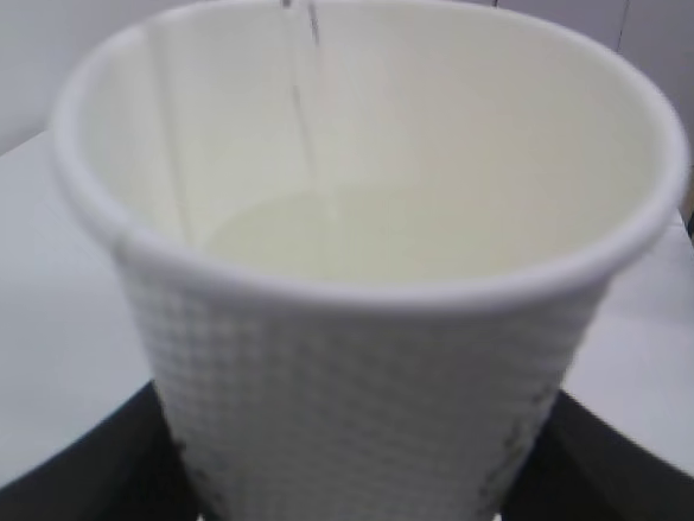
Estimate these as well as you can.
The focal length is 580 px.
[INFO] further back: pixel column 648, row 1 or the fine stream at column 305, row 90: pixel column 648, row 1
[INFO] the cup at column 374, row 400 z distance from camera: 2.4 inches
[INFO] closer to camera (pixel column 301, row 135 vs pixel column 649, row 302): pixel column 301, row 135
